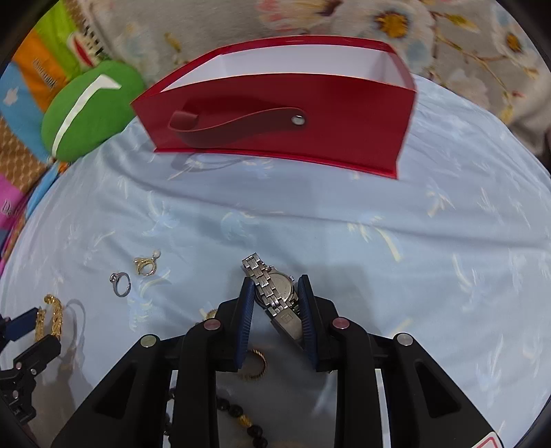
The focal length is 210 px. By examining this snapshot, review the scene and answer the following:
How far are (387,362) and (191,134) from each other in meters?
0.21

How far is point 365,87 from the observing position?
0.12m

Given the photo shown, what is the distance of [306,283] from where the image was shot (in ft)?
0.36

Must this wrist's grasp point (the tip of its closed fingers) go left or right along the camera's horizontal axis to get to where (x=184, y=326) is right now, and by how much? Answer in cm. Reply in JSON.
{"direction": "left", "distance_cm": 6.0}

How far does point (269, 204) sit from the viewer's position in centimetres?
17.2

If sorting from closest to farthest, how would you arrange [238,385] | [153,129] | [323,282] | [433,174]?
1. [238,385]
2. [323,282]
3. [433,174]
4. [153,129]

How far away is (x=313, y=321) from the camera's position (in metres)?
0.08

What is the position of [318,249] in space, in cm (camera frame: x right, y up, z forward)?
(2.7, -1.2, 13.8)

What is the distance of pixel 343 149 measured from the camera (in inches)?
7.08

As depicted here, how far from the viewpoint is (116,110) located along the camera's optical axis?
38.4 centimetres

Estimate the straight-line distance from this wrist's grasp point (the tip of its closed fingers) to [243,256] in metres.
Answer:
0.03

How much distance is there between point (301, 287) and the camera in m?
0.11

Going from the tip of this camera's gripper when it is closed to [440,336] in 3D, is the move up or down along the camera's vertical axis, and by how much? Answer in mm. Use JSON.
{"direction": "down", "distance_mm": 29}

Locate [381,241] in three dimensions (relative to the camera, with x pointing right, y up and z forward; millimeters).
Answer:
(72, -7, 134)

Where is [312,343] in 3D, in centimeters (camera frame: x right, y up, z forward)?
(1.3, -4.1, 7.0)

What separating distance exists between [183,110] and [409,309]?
272 mm

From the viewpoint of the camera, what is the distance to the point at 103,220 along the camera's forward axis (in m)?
0.19

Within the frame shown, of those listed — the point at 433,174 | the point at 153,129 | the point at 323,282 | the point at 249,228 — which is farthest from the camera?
the point at 153,129

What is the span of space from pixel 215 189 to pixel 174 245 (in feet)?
0.22

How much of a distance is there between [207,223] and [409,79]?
0.21m

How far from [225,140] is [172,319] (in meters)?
0.16

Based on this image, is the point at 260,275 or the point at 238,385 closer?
the point at 238,385

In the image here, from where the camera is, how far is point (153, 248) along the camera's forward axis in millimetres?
155

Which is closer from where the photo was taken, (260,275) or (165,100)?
(260,275)

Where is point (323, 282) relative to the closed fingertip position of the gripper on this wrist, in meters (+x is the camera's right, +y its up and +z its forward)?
(0.027, 0.006, -0.003)

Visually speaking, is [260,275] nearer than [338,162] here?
Yes

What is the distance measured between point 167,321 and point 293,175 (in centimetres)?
16.0
